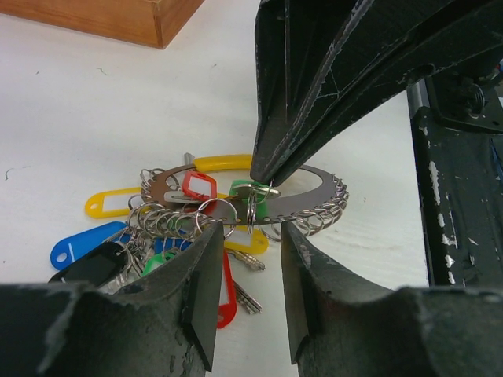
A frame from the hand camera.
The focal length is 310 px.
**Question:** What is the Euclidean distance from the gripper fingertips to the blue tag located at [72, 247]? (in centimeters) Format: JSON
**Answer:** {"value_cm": 11.9}

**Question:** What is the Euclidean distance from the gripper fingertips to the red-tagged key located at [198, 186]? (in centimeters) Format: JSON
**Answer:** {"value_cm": 5.0}

